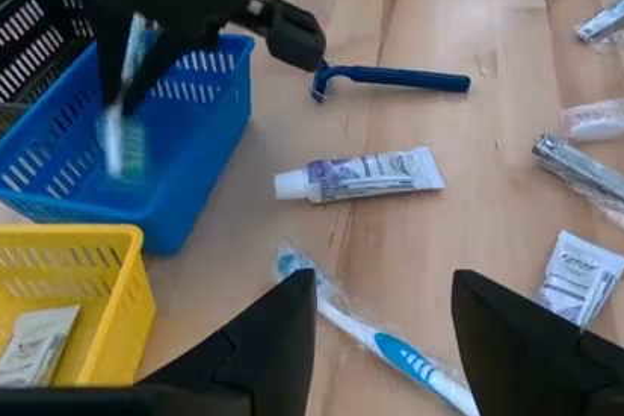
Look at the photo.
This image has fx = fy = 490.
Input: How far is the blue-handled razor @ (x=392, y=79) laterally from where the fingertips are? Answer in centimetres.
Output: 2.5 cm right.
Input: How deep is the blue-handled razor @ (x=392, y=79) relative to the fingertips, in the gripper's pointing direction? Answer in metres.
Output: ~0.272 m.
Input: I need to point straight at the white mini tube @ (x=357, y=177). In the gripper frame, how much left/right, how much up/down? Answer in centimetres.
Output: 0.2 cm left / 2.6 cm down.
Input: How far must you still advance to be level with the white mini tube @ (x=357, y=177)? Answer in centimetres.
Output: ~18.2 cm.
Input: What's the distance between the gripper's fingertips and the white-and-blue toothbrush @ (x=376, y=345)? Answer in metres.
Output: ~0.132 m.
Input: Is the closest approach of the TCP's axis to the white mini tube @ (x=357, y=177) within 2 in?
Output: Yes.
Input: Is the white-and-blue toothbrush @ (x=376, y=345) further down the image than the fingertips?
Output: Yes.
